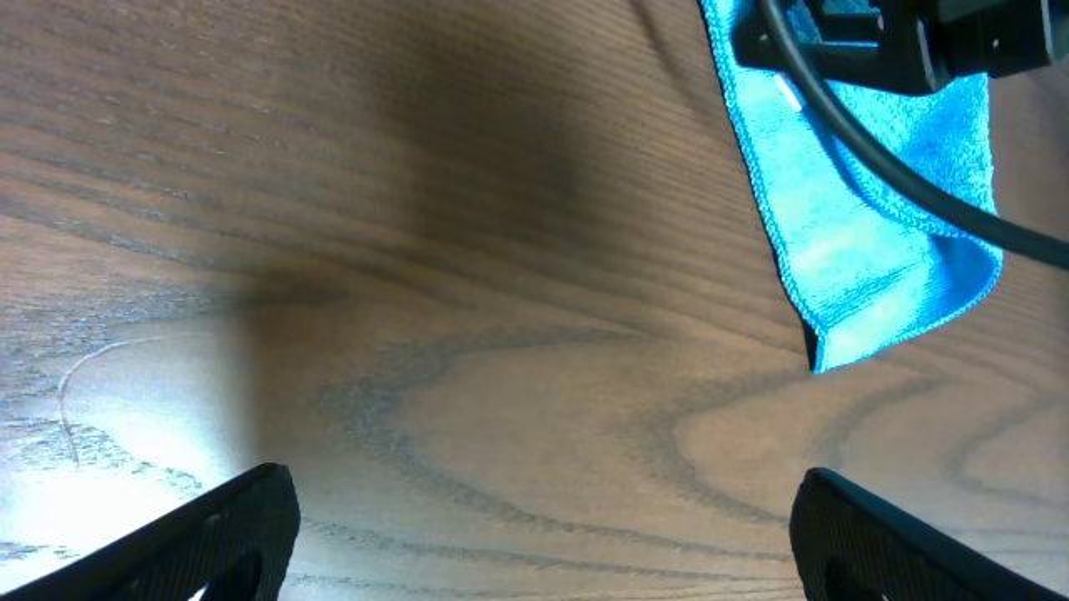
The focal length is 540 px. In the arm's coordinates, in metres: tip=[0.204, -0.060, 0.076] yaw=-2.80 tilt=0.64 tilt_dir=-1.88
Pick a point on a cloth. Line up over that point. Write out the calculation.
Cloth: at (886, 272)
Spot straight below the gripper: (421, 414)
Gap right in the picture ~ 0.221 m
Gap up in the picture ~ 0.055 m
Picture right, in the arm's axes = (cos(yaw), sin(yaw)) = (cos(-2.80), sin(-2.80)) = (-0.942, -0.335)
Picture up, in the arm's axes = (-sin(yaw), cos(yaw)) = (0.335, -0.942)
Move = gap right * picture right + gap up * picture up = 0.221 * (-0.942, -0.335) + 0.055 * (0.335, -0.942) = (-0.190, -0.126) m
New position = tip + move = (0.204, -0.060) + (-0.190, -0.126) = (0.014, -0.186) m
Length of the move = sqrt((-0.190)**2 + (-0.126)**2) = 0.228 m
Lined up already (within 0.02 m)? 0.228 >= 0.02, so no
